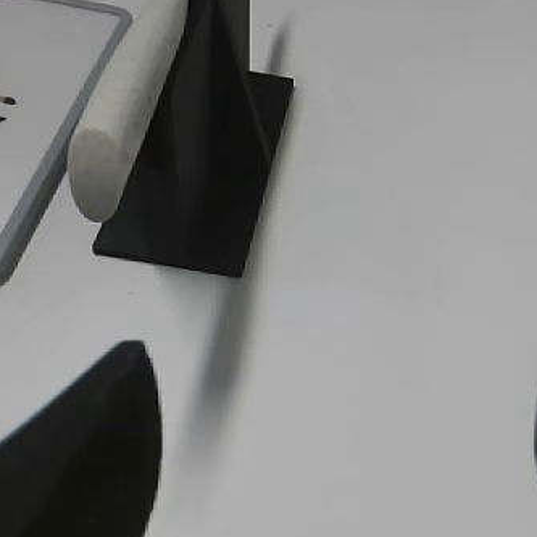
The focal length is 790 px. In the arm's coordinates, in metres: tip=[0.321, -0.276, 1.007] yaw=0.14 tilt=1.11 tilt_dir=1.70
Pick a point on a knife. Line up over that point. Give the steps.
Knife: pixel (129, 92)
Spot straight below the gripper: below the image
Error right in the image: about -0.076 m
Error up in the image: about 0.159 m
Image right, in the arm's axes = (cos(yaw), sin(yaw)) = (cos(0.14), sin(0.14)) = (0.990, 0.140)
Image up, in the arm's axes = (-sin(yaw), cos(yaw)) = (-0.140, 0.990)
Move = error right * image right + error up * image up = -0.076 * (0.990, 0.140) + 0.159 * (-0.140, 0.990) = (-0.098, 0.147) m
Goal = tip + move = (0.321, -0.276) + (-0.098, 0.147) = (0.223, -0.129) m
Length of the move = sqrt((-0.098)^2 + 0.147^2) = 0.177 m
Lined up to begin with (within 0.02 m)? 0.177 >= 0.02, so no
